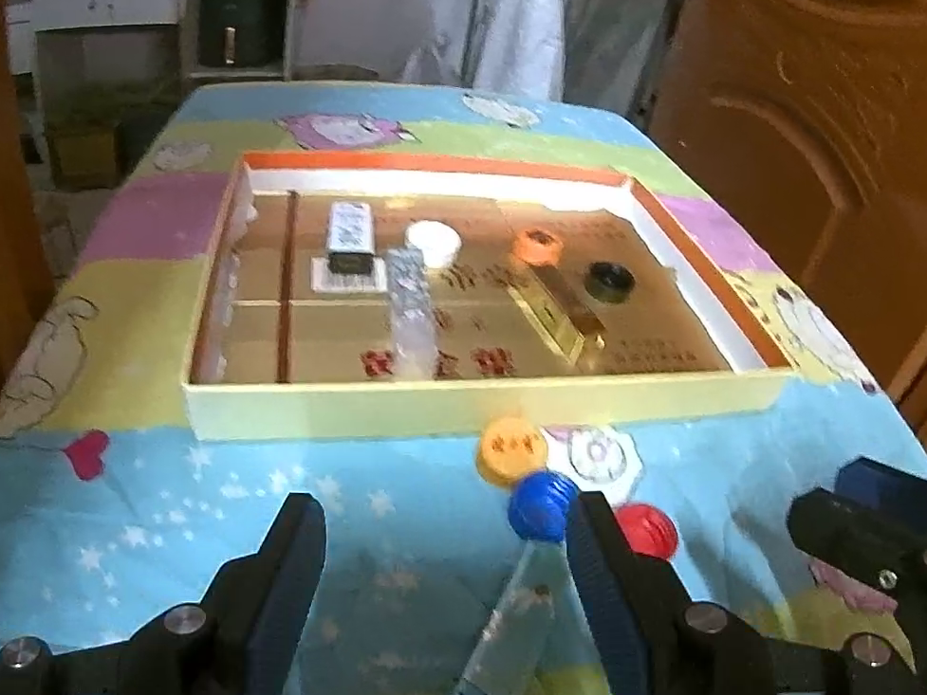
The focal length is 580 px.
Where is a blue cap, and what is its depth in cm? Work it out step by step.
Pixel: (539, 504)
Edges: (529, 540), (551, 471)
Apparent size = √((551 - 529)² + (540 - 471)²) = 72 px
True size ≈ 2.8 cm
Distance from the camera = focal length × true size / apparent size = 580 × 2.8 / 72 = 22.6 cm
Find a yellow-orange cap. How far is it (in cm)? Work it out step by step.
Pixel: (512, 450)
Edges: (477, 467), (540, 430)
Apparent size = √((540 - 477)² + (467 - 430)²) = 73 px
True size ≈ 3.1 cm
Distance from the camera = focal length × true size / apparent size = 580 × 3.1 / 73 = 24.6 cm
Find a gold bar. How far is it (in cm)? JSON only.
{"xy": [566, 319], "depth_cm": 29.7}
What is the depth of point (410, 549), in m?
0.208
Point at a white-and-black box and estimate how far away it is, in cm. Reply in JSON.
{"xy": [349, 233], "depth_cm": 32.4}
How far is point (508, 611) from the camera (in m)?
0.185
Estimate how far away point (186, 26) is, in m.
1.358
